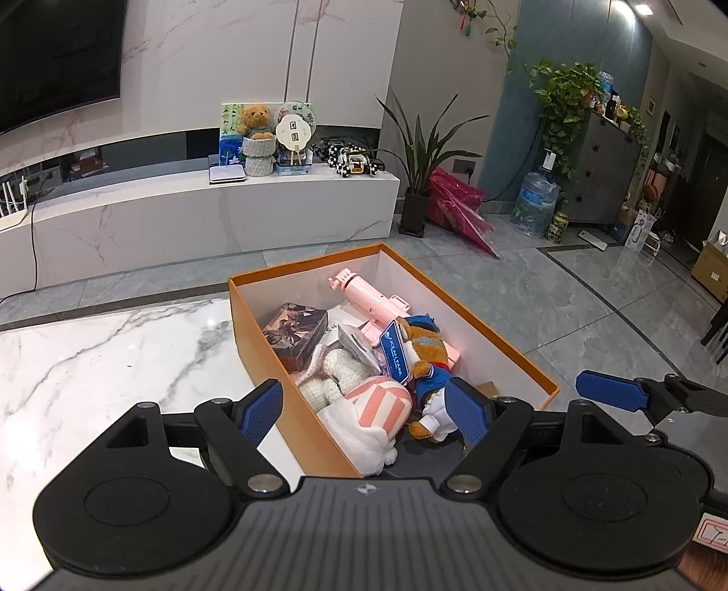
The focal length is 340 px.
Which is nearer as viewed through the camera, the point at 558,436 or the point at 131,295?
the point at 558,436

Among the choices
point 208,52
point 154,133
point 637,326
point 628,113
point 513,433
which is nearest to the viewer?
point 513,433

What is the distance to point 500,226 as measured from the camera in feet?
6.724

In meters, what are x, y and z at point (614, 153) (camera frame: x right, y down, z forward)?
(1.929, -1.170, 1.926)

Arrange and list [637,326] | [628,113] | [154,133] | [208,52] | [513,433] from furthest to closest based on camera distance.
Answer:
[628,113] > [637,326] > [154,133] > [208,52] > [513,433]

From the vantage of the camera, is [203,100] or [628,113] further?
[628,113]

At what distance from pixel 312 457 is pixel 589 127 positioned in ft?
7.984

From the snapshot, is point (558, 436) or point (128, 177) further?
point (128, 177)

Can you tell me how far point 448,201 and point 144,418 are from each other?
5.573 feet

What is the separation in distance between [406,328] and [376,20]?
1.540m

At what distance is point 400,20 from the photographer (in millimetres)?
1177

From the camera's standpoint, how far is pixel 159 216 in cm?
108.0

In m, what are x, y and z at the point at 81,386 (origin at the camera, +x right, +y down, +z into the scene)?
(-0.361, 0.104, 0.309)

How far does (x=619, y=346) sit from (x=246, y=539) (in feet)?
5.479

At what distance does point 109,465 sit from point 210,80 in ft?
4.882

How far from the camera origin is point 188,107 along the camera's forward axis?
107.9 cm

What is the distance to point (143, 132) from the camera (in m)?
1.049

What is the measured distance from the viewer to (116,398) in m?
0.314

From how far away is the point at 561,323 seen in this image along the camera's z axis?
1.288 m

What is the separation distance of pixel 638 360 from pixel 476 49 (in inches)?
69.89

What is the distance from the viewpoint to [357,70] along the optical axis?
1278mm

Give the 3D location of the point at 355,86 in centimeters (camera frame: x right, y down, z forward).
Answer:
(-5.1, -99.5, 133.0)

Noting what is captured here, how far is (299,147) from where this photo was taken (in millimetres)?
1300
